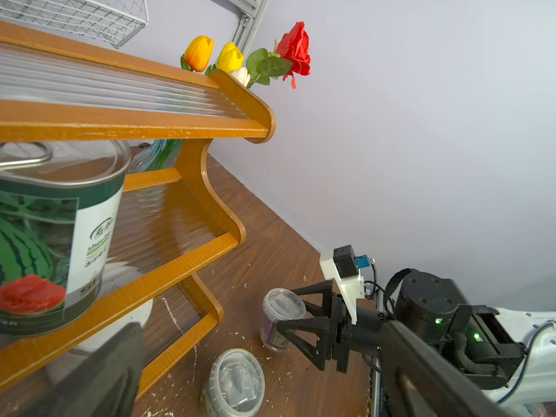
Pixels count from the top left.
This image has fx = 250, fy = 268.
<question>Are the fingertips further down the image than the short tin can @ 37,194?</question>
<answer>Yes.</answer>
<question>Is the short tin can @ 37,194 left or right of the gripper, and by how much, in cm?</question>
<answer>Left by 10 cm.</answer>
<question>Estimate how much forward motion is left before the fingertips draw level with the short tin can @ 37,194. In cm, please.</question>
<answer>4 cm.</answer>
